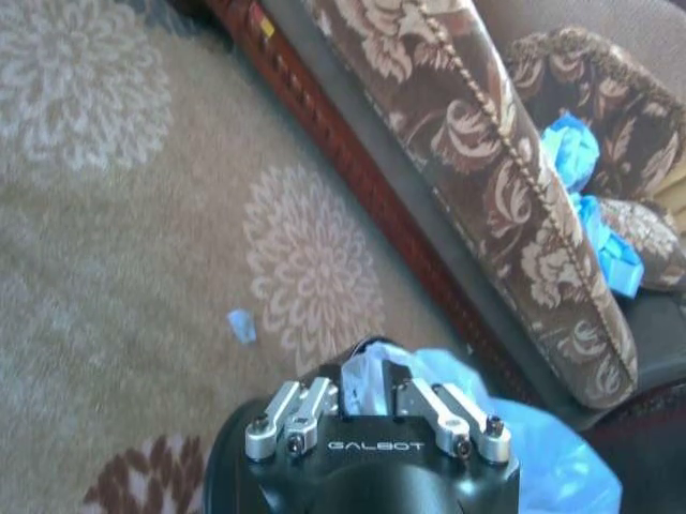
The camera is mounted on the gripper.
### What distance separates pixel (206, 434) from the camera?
About 0.512 meters.

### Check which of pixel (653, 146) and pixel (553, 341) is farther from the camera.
Pixel (653, 146).

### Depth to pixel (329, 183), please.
About 0.964 meters.

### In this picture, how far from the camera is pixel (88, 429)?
About 0.412 meters.

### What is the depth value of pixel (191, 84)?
About 0.714 meters.

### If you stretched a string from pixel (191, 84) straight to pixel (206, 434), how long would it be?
About 0.519 meters.

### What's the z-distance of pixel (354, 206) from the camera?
About 1.022 meters.

